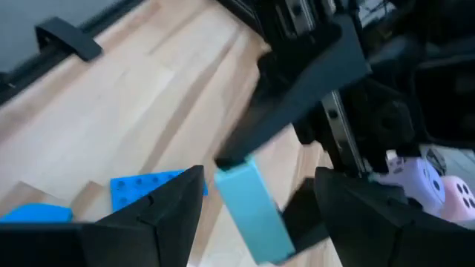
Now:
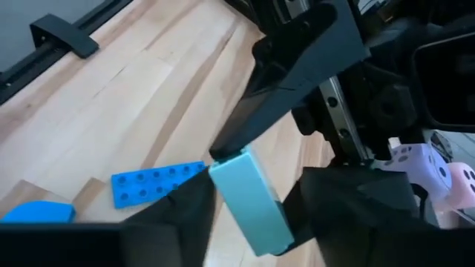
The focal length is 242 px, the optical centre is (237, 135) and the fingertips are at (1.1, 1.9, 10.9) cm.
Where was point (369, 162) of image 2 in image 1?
[366, 175]
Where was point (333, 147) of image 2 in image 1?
[331, 159]
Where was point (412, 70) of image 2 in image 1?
[411, 89]
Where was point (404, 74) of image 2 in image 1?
[404, 92]
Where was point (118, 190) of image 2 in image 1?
[116, 195]
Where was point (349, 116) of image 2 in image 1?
[349, 129]
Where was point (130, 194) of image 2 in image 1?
[128, 199]
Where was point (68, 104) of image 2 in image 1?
[70, 107]
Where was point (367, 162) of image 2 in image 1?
[365, 175]
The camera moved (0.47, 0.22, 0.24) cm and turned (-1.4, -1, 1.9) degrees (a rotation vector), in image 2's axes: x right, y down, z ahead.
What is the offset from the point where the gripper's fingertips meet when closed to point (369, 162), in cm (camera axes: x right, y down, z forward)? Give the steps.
Match in image 1: (366, 175)
Lens distortion: small
Without the rotation = (366, 175) rotated by (1.4, 1, -1.9) degrees = (372, 165)
Disparity in x = 372 − 369 = 3 px, too small to triangulate
Depth by eye ≈ 13.7 cm
Right of the camera = (x − centre x) × depth ÷ focal length = (369 − 237) × 13.7 ÷ 242 = 7.5 cm
Down from the camera = (y − centre y) × depth ÷ focal length = (162 − 135) × 13.7 ÷ 242 = 1.5 cm
Offset = (right, down, depth) − fingertips = (7.5, 1.5, 13.7) − (1.1, 1.9, 10.9) = (6.4, -0.4, 2.8) cm
Is that point where the fingertips would close? no
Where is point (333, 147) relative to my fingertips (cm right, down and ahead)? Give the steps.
Match in image 1: (331, 159)
Lens distortion: small
Without the rotation = (331, 159) rotated by (1.4, 1, -1.9) degrees = (336, 150)
Disparity in x = 336 − 333 = 3 px, too small to triangulate
Depth by eye ≈ 15.9 cm
Right of the camera = (x − centre x) × depth ÷ focal length = (333 − 237) × 15.9 ÷ 242 = 6.3 cm
Down from the camera = (y − centre y) × depth ÷ focal length = (147 − 135) × 15.9 ÷ 242 = 0.8 cm
Offset = (right, down, depth) − fingertips = (6.3, 0.8, 15.9) − (1.1, 1.9, 10.9) = (5.2, -1.1, 5.0) cm
Is that point where the fingertips would close? no
